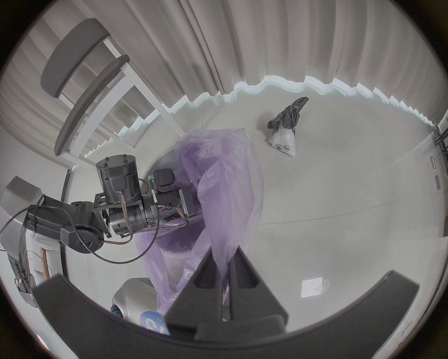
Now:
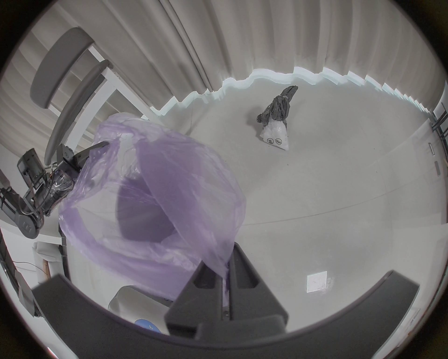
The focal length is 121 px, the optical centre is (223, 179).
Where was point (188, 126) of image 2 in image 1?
[199, 126]
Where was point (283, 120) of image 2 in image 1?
[292, 128]
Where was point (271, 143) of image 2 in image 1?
[279, 149]
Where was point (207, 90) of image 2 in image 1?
[219, 92]
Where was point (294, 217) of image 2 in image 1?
[296, 220]
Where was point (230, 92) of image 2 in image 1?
[241, 96]
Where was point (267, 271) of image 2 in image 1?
[267, 271]
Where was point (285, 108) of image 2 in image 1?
[295, 117]
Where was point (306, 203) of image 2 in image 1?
[309, 208]
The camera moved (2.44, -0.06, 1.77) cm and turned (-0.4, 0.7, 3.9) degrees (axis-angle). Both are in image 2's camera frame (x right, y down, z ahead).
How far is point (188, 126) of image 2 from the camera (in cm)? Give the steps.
In image 1: (199, 126)
Lens distortion: small
Without the rotation = (199, 126) rotated by (0.4, -0.7, -3.9) degrees = (194, 127)
Parallax in x = 194 - 188 = 6 px, too small to triangulate
Depth ≈ 56.7 cm
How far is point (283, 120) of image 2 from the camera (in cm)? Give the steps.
In image 1: (292, 128)
Lens distortion: too large to triangulate
Depth ≈ 33.8 cm
